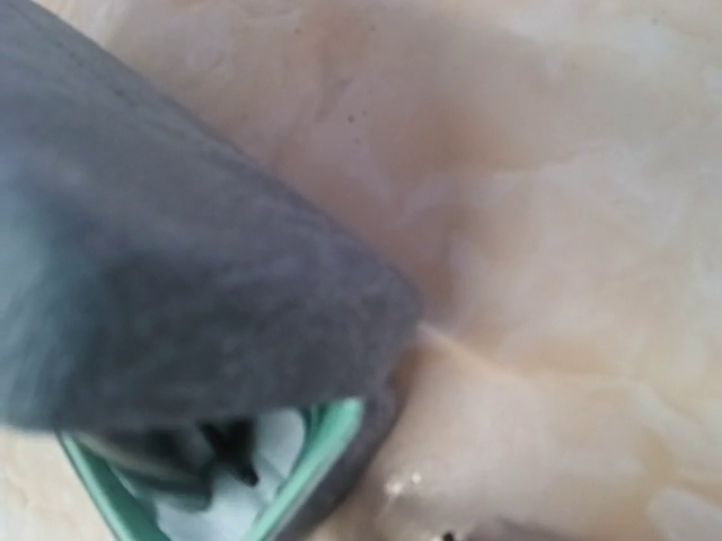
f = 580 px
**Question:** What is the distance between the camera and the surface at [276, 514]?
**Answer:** It's roughly 9.8 cm from the lens.

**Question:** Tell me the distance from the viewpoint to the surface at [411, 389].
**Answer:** Somewhere near 10.4 cm.

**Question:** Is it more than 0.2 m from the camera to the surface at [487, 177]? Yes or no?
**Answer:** no

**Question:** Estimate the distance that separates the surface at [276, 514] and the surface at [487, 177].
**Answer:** They're about 7.2 cm apart.

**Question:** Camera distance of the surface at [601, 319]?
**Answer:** Maybe 8.9 cm.

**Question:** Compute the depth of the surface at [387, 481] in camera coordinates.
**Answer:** Close to 10.4 cm.

